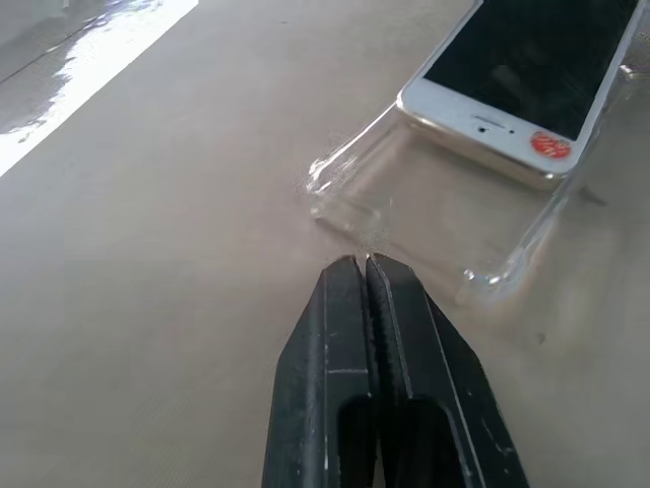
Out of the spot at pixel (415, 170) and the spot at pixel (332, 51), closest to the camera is the spot at pixel (415, 170).
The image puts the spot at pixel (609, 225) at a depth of 11.0 centimetres.
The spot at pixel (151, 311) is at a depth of 10.5 centimetres.
